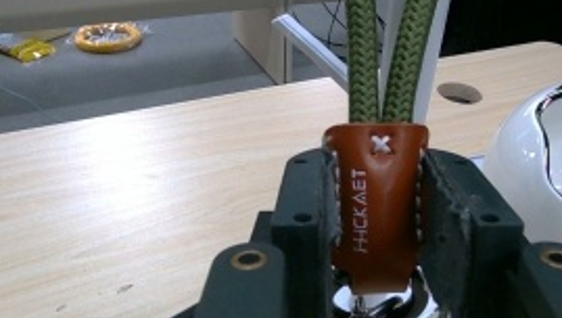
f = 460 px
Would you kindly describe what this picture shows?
A dark gripper holds a brown leather fob with a green braided cord above a light wooden table, with a white rounded object to the right and some yellow items on the grey floor behind.

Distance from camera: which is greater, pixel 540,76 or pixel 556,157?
pixel 540,76

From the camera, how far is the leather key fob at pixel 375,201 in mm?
approximately 95 millimeters

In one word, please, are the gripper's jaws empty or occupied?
Occupied

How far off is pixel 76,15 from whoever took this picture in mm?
approximately 1445 millimeters

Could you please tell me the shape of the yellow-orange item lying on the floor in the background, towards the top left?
A round ring

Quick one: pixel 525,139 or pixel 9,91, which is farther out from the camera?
pixel 9,91

